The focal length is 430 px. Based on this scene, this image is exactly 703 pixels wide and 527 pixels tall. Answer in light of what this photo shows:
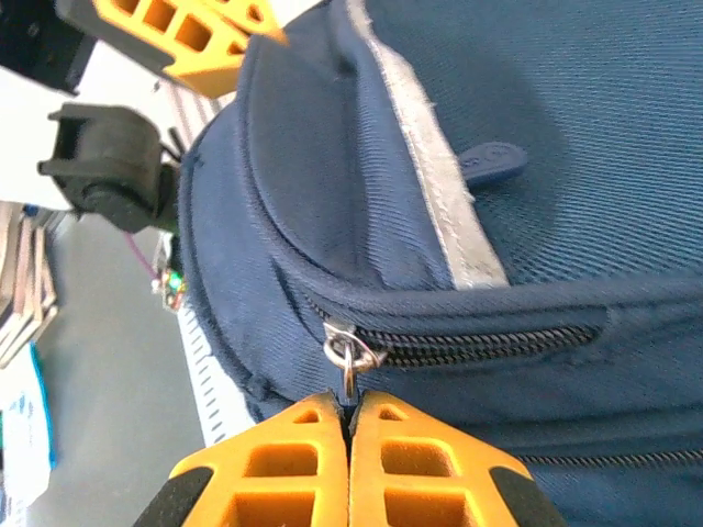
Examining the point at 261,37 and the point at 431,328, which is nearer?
the point at 431,328

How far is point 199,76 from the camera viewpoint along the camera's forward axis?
0.156m

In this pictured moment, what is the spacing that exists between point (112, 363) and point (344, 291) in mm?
498

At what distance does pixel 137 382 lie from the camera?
0.452m

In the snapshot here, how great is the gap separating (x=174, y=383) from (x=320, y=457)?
1.291 feet

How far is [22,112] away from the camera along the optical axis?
0.329m

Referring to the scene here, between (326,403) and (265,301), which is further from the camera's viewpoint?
(265,301)

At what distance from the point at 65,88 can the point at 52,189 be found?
0.609 ft

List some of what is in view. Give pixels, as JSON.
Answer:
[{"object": "closed zipper", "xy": [483, 346]}]

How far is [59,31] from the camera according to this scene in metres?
0.163

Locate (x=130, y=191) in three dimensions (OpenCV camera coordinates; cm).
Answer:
(-17.2, -5.5, 33.9)

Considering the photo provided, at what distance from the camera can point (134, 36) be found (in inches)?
5.69

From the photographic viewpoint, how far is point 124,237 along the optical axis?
560 millimetres

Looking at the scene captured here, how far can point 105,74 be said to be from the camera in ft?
1.974

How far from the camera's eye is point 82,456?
479 mm

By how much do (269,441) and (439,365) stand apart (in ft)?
0.140

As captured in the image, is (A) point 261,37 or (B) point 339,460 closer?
(B) point 339,460

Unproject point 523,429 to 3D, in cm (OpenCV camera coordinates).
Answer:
(4.4, 4.3, 10.9)
